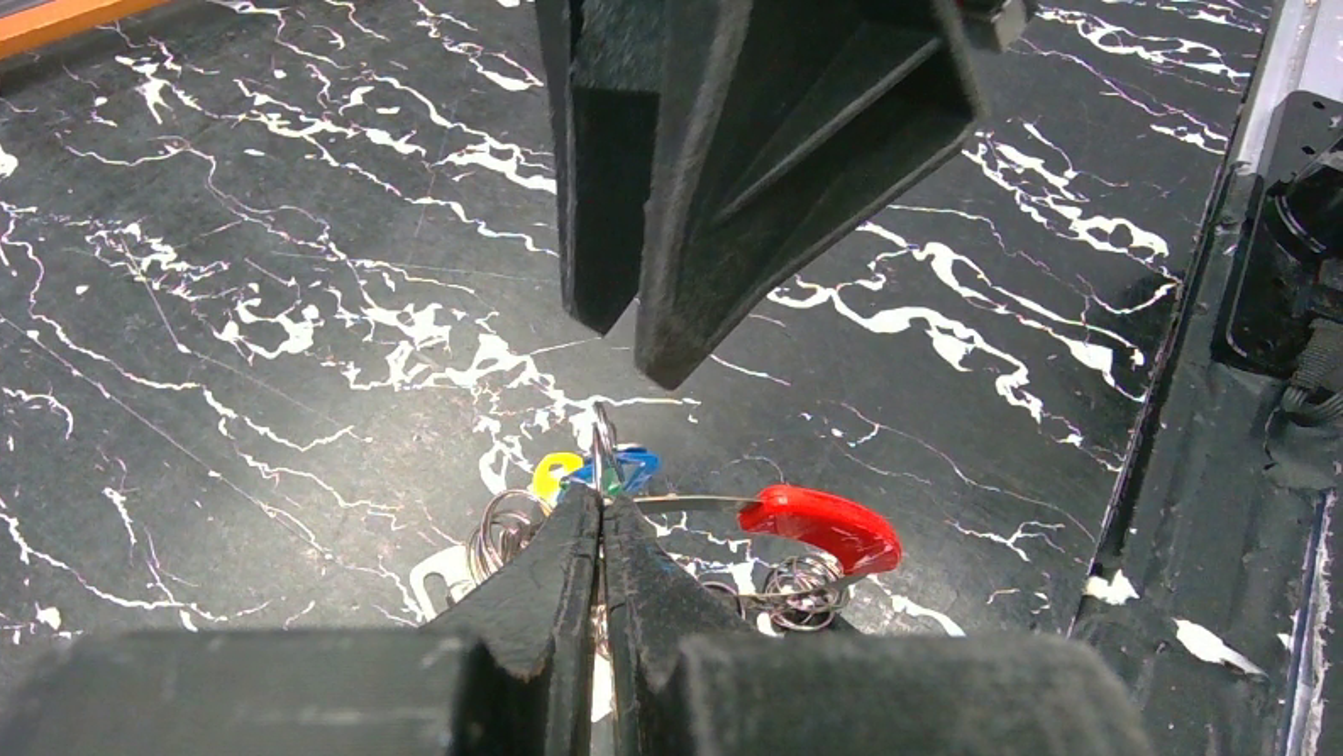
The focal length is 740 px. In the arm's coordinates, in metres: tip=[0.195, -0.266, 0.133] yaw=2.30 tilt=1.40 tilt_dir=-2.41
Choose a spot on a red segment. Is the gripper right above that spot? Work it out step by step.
Red segment: at (806, 516)
Where the gripper would land: (592, 637)
Gap right in the image ≈ 0.046 m
Gap up in the image ≈ 0.002 m
Image right, in the arm's axes = (cos(yaw), sin(yaw)) = (cos(2.30), sin(2.30)) = (-0.666, 0.746)
Image up, in the arm's axes = (-sin(yaw), cos(yaw)) = (-0.746, -0.666)
Move = gap right × image right + gap up × image up = 0.046 × (-0.666, 0.746) + 0.002 × (-0.746, -0.666) = (-0.032, 0.033) m
Goal = tip + move = (0.195, -0.266) + (-0.032, 0.033) = (0.163, -0.233) m
Distance to move = √((-0.032)² + 0.033²) = 0.046 m
Lined up (within 0.02 m)? 0.046 ≥ 0.02, so no
